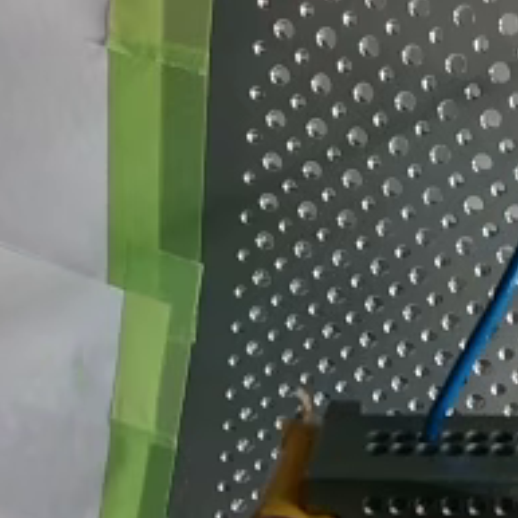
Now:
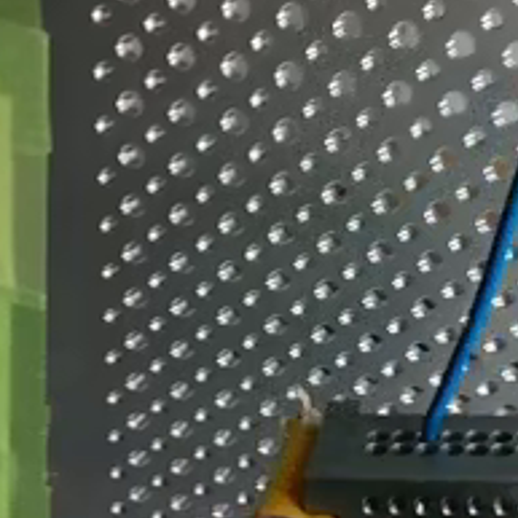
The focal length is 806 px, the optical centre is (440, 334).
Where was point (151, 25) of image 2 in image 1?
[276, 265]
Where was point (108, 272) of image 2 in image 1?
[226, 426]
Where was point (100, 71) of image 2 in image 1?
[236, 291]
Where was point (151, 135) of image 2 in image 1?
[268, 336]
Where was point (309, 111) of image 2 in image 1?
[385, 328]
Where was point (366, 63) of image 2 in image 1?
[428, 300]
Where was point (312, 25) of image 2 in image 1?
[391, 273]
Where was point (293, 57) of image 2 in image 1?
[376, 293]
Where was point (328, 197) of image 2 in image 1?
[394, 386]
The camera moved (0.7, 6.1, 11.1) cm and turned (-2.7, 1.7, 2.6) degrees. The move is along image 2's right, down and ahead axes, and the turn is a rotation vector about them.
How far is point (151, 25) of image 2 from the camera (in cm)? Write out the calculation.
Same point in image 1: (276, 265)
Lens distortion: small
With the camera's turn undone = (276, 265) rotated by (2.7, -1.7, -2.6) degrees = (246, 234)
Shift in y = 234 - 25 = 209 px
Pixels from centre = 234 - 334 = -100 px
Depth = (focal length * move down - pixels from centre * move ahead) / shift = (806 * 6.1 - (-100) * 11.1) / 209 = (4916.6 - (-1110)) / 209 = 6026.6 / 209 = 28.8 cm
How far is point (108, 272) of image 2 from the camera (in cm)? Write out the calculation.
Same point in image 1: (226, 426)
Lens distortion: small
With the camera's turn undone = (226, 426) rotated by (2.7, -1.7, -2.6) degrees = (205, 398)
Shift in y = 398 - 272 = 126 px
Pixels from centre = 398 - 334 = 64 px
Depth = (focal length * move down - pixels from centre * move ahead) / shift = (806 * 6.1 - 64 * 11.1) / 126 = (4916.6 - 710.4) / 126 = 4206.2 / 126 = 33.4 cm
